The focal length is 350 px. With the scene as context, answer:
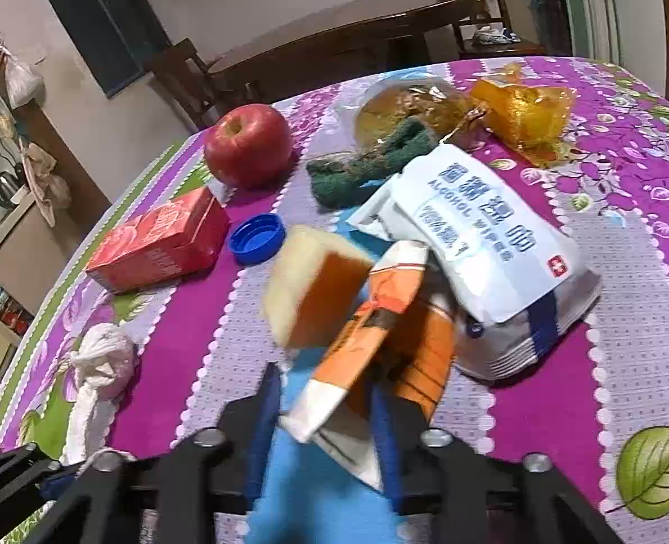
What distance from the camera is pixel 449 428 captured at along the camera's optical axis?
4.46 inches

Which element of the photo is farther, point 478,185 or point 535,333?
point 478,185

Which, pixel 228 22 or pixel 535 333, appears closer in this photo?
pixel 535 333

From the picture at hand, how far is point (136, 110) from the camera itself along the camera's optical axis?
4.730 ft

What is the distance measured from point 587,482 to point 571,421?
0.03 m

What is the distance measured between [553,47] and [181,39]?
2.80m

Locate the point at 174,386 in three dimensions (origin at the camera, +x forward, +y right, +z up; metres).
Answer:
(0.172, -0.090, -0.064)

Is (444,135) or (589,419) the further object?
(444,135)

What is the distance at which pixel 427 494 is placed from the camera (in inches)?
2.43

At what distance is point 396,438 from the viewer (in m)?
0.08

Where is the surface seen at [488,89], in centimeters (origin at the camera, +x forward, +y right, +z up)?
(21.9, 11.9, 14.0)

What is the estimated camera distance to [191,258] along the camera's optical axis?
0.23m

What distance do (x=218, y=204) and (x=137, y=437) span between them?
0.18 metres

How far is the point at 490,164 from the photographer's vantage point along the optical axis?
0.21m

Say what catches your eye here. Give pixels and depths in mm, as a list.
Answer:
- crushed orange carton (375, 328): 110 mm
- sponge (310, 289): 135 mm
- wipes pack (487, 261): 113 mm

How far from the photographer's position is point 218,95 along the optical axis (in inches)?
70.46

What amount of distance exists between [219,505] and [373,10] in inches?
51.86

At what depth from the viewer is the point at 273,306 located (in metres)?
0.15
